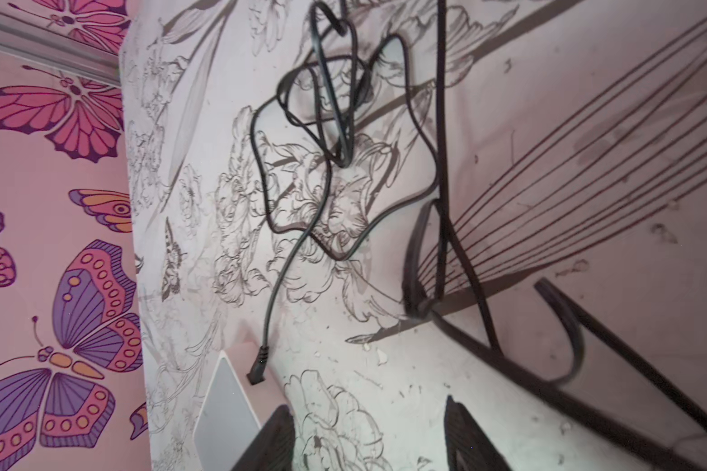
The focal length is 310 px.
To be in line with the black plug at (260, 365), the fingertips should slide 6.5 centimeters to the left.
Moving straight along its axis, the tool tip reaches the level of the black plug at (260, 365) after 7.8 centimeters.
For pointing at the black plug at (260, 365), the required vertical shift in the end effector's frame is down.
